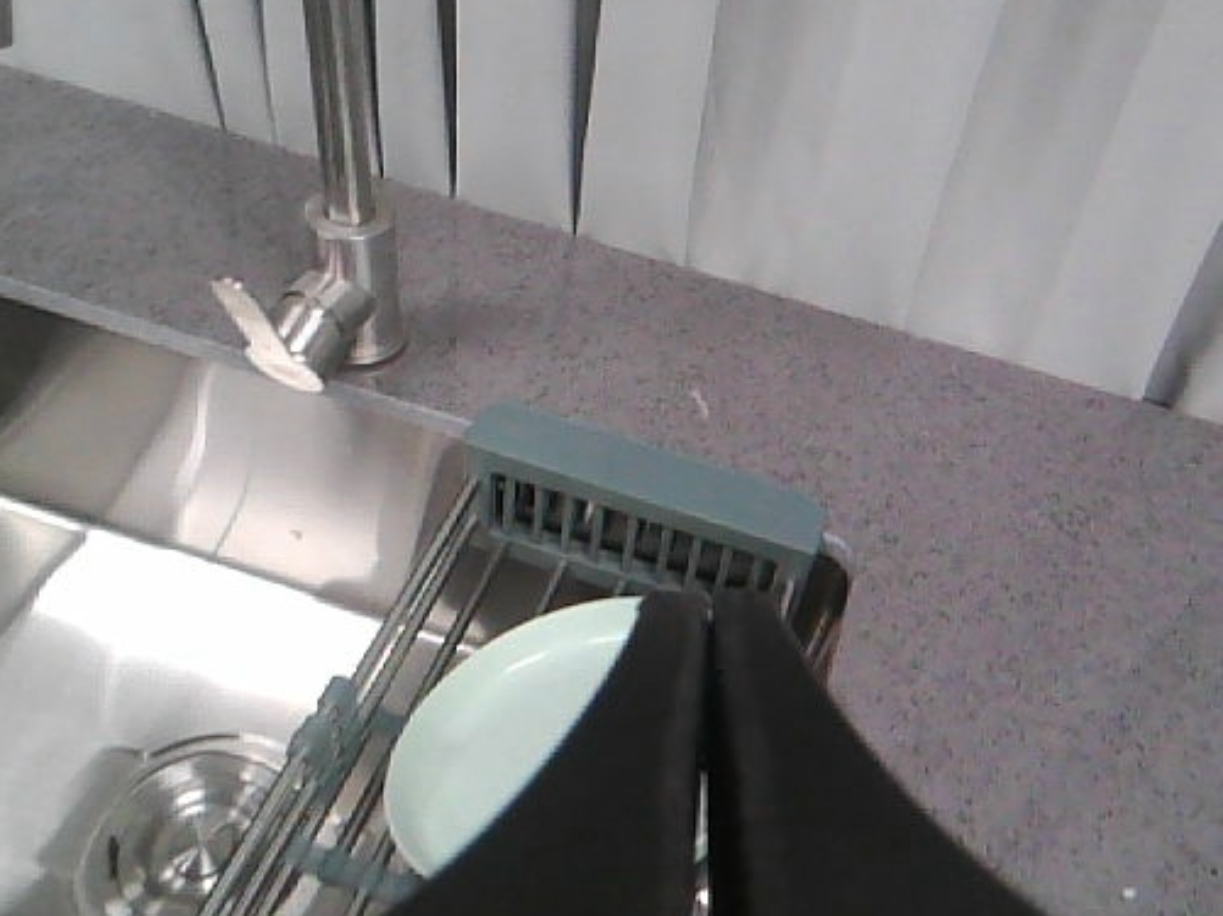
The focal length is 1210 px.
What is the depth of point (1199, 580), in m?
0.627
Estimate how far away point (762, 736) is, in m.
0.088
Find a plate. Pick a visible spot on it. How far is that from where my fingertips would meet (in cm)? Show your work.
Where the fingertips would meet: at (713, 678), depth ~ 12.0 cm
Plate: at (496, 719), depth ~ 59.2 cm
Forward = object depth - fingertip depth = 59.2 - 12.0 = 47.2 cm
Right of the fingertips ~ -10.6 cm
Down from the fingertips ~ 13.7 cm
Total distance = sqrt(forward**2 + right**2 + down**2) = sqrt(47.2**2 + (-10.6)**2 + 13.7**2) = 50.3 cm
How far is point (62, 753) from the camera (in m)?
0.685
